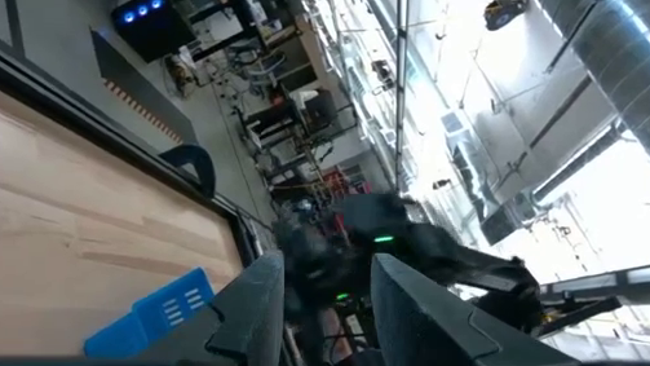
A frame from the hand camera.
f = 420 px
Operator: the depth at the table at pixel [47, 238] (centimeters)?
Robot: roughly 30.8 centimeters
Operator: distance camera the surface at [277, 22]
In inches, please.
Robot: roughly 155.1 inches
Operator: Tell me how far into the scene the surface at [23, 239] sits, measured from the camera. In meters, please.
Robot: roughly 0.284 meters
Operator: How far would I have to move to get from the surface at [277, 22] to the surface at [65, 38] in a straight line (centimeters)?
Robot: roughly 215.7 centimeters
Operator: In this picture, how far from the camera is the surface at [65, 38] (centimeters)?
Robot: roughly 212.5 centimeters
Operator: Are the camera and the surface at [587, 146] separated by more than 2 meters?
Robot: yes
